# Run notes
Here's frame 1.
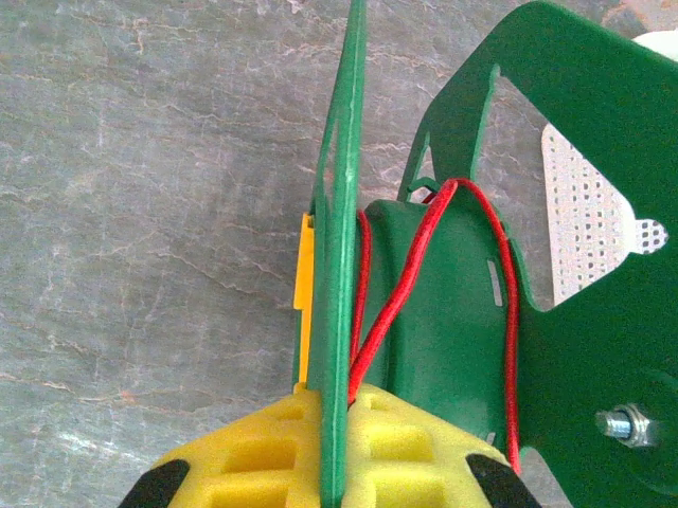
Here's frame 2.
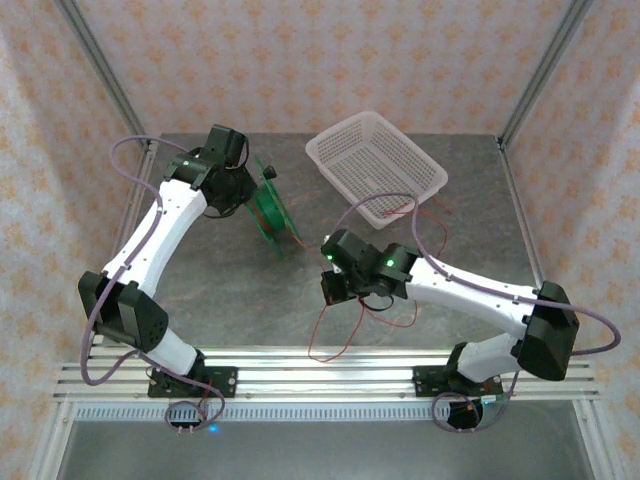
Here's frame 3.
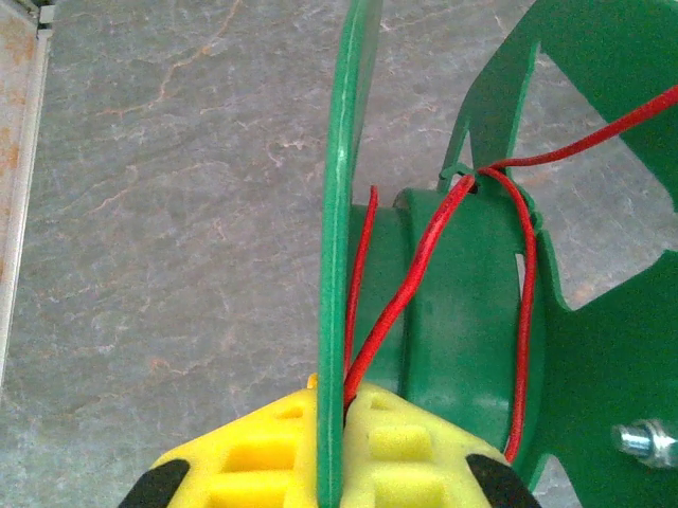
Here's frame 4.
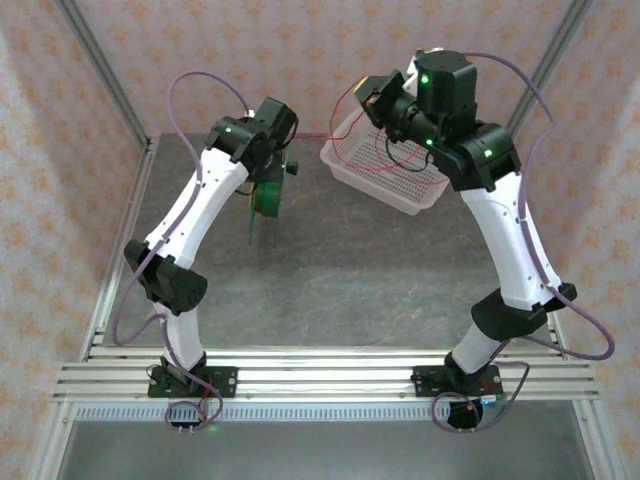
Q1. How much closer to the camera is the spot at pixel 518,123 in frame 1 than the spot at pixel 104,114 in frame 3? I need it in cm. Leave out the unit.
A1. 6.5

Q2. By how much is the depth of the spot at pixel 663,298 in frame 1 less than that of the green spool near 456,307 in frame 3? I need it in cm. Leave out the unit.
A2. 3.1

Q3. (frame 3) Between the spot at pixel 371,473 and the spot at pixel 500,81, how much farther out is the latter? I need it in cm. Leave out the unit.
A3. 9.0

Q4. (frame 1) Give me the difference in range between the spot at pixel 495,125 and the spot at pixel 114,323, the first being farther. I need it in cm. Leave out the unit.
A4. 8.9

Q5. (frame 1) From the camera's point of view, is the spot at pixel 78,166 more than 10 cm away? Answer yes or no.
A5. Yes.

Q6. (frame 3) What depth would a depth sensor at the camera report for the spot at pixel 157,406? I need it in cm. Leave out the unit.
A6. 38.7

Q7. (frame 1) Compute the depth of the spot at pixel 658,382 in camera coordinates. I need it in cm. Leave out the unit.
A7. 8.2

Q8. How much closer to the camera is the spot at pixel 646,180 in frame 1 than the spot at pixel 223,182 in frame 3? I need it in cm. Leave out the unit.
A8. 31.0

